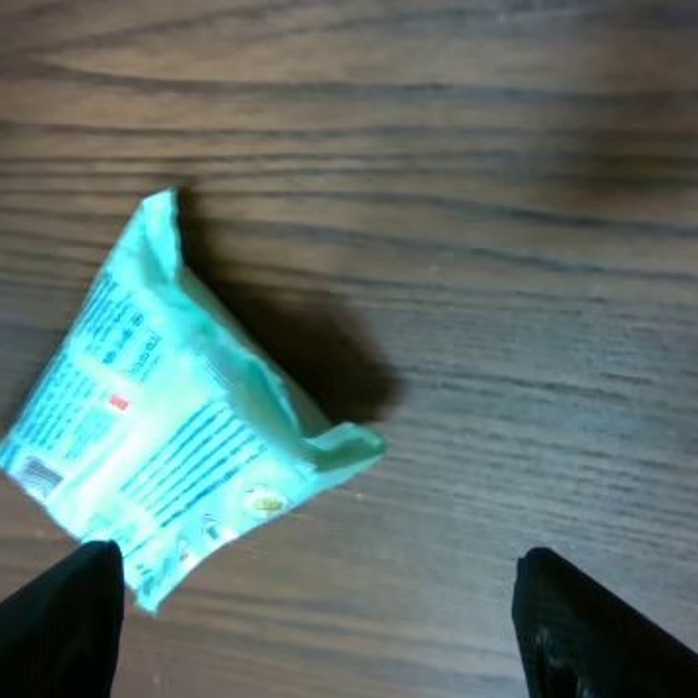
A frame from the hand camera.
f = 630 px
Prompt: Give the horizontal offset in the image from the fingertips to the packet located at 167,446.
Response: Lining my fingers up with the packet located at 167,446 takes a sideways move of 3.9 centimeters left.

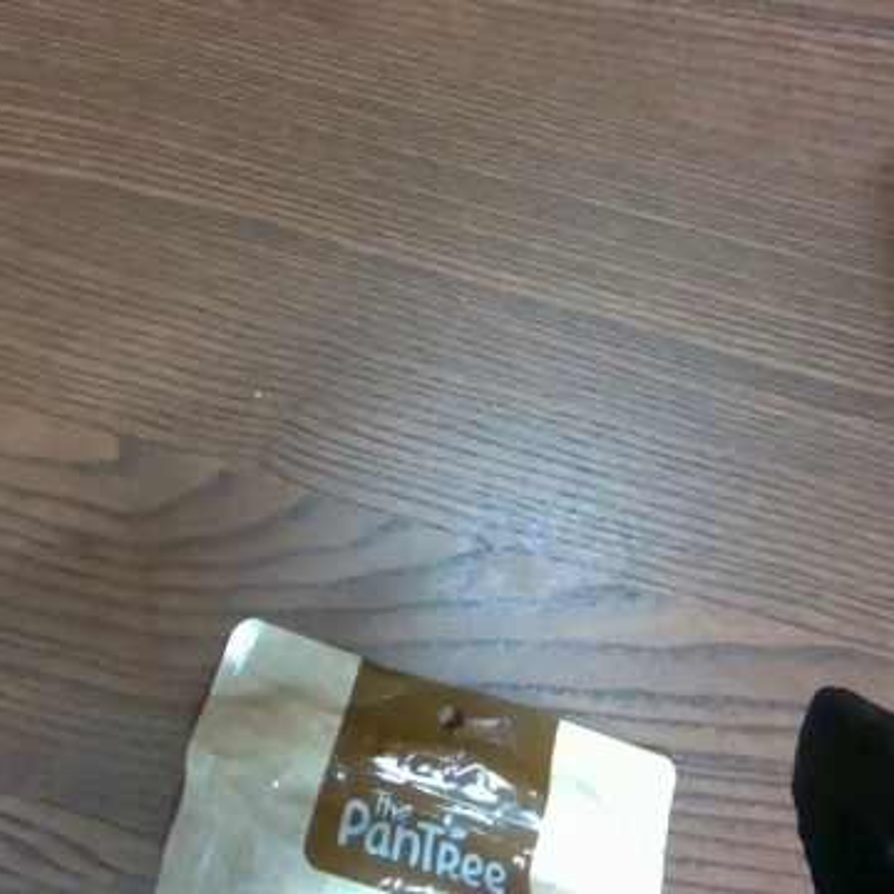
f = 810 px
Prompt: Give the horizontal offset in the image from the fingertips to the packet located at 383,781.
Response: Lining my fingers up with the packet located at 383,781 takes a sideways move of 0.8 centimeters right.

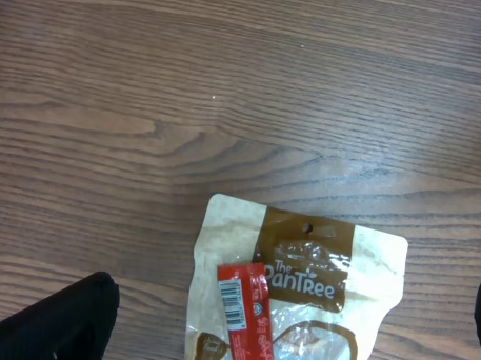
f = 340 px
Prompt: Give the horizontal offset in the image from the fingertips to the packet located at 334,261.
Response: Lining my fingers up with the packet located at 334,261 takes a sideways move of 3.1 centimeters right.

